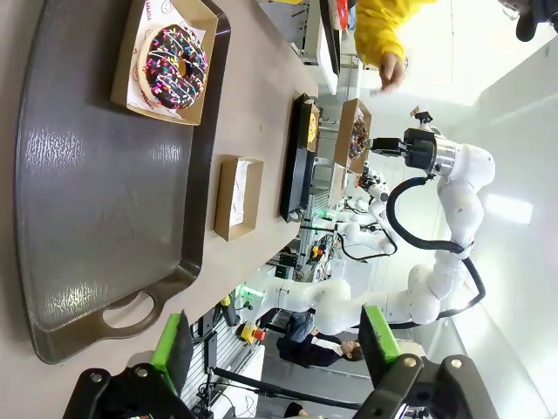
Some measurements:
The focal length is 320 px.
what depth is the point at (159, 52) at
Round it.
Roughly 26 centimeters from the viewpoint.

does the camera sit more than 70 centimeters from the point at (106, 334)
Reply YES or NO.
NO

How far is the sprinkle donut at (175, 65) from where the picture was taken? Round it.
Approximately 28 centimeters.

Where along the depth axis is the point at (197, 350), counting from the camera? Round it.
The camera is 88 centimeters from the point at (197, 350).

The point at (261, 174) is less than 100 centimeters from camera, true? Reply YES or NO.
YES

